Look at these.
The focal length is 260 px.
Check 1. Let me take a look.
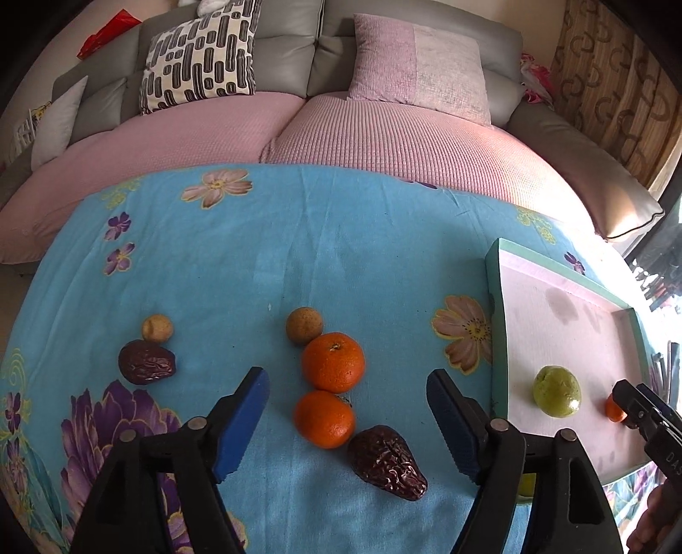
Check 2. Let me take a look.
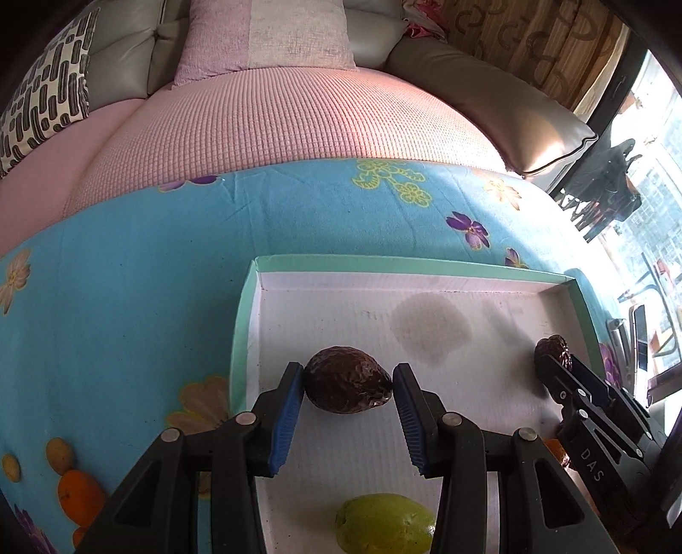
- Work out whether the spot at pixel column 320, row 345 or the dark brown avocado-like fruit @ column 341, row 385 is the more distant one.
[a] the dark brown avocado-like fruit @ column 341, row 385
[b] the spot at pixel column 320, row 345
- b
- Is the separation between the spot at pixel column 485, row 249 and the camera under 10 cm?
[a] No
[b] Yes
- a
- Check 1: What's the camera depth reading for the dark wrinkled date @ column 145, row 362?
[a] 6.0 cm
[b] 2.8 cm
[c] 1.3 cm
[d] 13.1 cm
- d
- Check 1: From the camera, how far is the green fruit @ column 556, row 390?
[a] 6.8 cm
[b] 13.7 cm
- b
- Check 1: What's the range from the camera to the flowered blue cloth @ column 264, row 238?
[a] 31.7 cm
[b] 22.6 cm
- b
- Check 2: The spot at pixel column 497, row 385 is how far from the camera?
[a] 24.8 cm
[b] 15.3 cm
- b
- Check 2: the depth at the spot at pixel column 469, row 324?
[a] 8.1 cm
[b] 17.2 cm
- b
